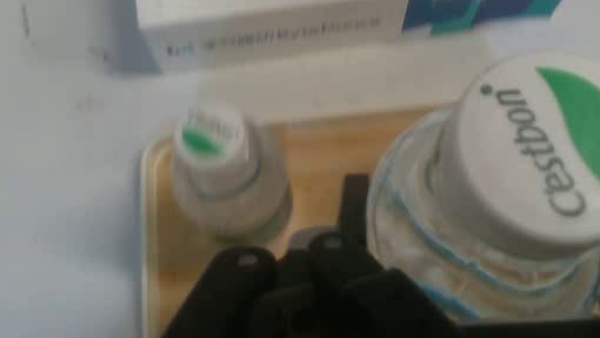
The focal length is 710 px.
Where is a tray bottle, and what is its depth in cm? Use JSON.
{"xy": [217, 165], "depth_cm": 30.8}
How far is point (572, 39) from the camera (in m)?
0.548
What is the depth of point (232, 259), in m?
0.130
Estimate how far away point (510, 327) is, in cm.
11.0
